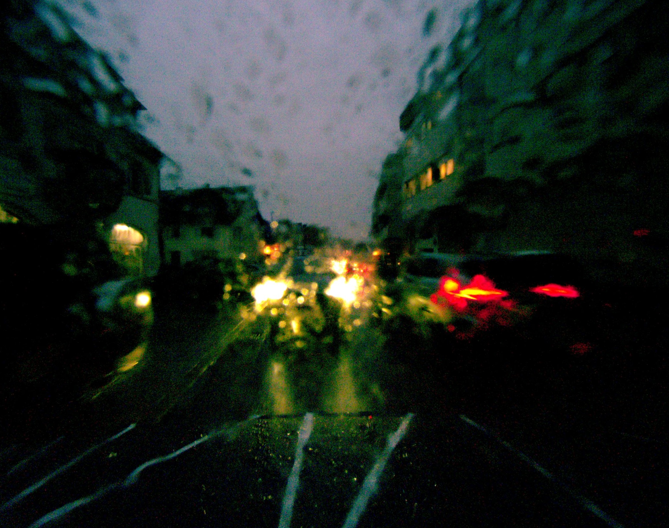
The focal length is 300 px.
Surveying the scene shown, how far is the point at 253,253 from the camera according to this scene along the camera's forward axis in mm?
36367

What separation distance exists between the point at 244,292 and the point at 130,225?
757 cm

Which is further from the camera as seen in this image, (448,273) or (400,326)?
(400,326)

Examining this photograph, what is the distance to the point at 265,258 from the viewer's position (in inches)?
1613

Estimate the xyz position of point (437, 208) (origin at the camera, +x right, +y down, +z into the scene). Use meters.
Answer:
(5.19, -2.86, 15.74)

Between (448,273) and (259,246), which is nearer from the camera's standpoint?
(448,273)

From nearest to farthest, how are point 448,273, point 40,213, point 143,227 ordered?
point 448,273 < point 40,213 < point 143,227

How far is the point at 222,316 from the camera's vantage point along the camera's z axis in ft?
28.4

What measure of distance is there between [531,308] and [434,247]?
15362 mm

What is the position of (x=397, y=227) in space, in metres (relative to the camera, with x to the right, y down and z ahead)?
(5.48, -3.27, 27.03)

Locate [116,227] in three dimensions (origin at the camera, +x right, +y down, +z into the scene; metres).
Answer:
(-9.66, -1.64, 12.39)

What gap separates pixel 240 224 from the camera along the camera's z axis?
1277 inches

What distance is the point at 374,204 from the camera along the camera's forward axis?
164ft

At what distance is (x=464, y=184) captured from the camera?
13.7 metres

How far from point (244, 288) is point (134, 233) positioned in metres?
7.94

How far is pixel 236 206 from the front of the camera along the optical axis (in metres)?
31.6

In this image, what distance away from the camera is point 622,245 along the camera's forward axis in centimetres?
775

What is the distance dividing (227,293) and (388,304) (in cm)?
657

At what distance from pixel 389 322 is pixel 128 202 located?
13.4 metres

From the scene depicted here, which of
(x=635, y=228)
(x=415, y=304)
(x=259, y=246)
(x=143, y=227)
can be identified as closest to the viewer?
(x=415, y=304)

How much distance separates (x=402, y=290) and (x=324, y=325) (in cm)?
174

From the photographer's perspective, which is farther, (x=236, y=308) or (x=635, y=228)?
(x=236, y=308)

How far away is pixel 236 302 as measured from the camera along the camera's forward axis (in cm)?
1063
